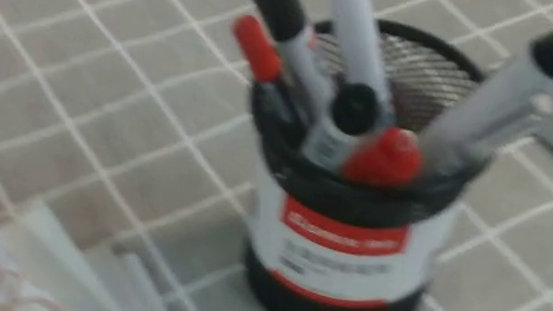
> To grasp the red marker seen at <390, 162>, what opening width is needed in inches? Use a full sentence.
A gripper closing on the red marker seen at <390, 162> needs an opening of about 0.8 inches.
